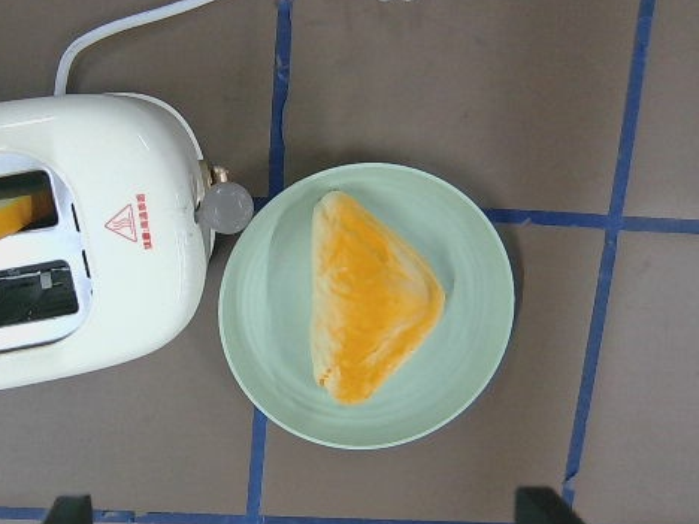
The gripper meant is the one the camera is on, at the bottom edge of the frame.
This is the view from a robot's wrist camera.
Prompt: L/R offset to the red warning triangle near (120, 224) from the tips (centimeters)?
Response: Left: 7.0 cm.

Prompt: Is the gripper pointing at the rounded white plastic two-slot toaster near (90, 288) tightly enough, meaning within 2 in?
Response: No.

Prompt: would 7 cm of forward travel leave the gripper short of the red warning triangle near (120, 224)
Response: Yes.

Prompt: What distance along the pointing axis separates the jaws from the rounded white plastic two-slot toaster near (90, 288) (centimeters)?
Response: Approximately 16.2 cm.

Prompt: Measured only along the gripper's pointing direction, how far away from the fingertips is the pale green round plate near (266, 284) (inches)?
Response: Approximately 12.5 in.

